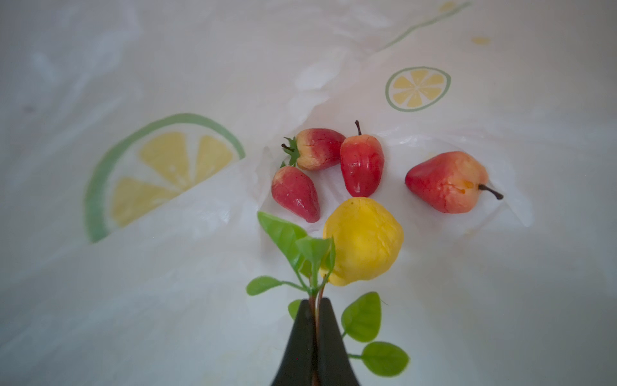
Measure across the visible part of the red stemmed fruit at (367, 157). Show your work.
True size ≈ 4.9 cm
Edge pixels: (340, 159), (384, 157)
Apparent size = √((384 - 340)² + (159 - 157)²) = 44 px
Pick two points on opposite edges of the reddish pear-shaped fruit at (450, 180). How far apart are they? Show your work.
True size ≈ 5.8 cm
Edge pixels: (440, 154), (462, 212)
Apparent size = √((462 - 440)² + (212 - 154)²) = 62 px
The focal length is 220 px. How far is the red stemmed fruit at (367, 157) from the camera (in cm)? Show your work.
Depth = focal length × true size / apparent size = 220 × 4.9 / 44 = 24.5 cm
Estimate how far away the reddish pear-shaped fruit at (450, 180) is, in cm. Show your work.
Depth = focal length × true size / apparent size = 220 × 5.8 / 62 = 20.6 cm
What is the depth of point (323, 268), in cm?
12.0
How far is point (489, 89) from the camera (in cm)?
28.9
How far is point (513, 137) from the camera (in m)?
0.246
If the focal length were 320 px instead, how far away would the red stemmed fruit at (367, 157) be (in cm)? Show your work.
Depth = focal length × true size / apparent size = 320 × 4.9 / 44 = 35.6 cm
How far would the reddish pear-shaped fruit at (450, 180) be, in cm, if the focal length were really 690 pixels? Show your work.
Depth = focal length × true size / apparent size = 690 × 5.8 / 62 = 64.5 cm
